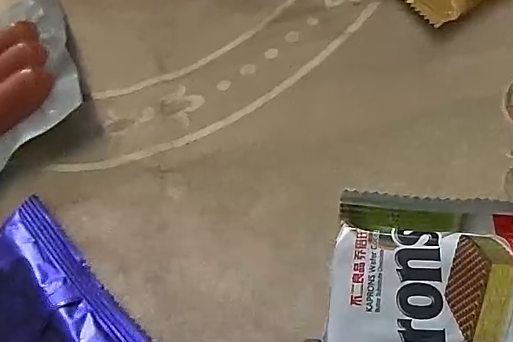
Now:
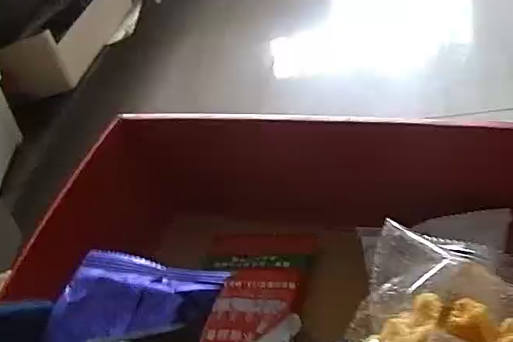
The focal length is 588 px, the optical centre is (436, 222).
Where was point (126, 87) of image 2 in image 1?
out of view
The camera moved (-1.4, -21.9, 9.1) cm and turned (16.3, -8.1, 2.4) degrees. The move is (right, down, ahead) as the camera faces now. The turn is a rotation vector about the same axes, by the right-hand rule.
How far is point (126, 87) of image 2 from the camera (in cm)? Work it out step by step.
In image 1: out of view, so can't triangulate
Estimated depth: about 93.4 cm
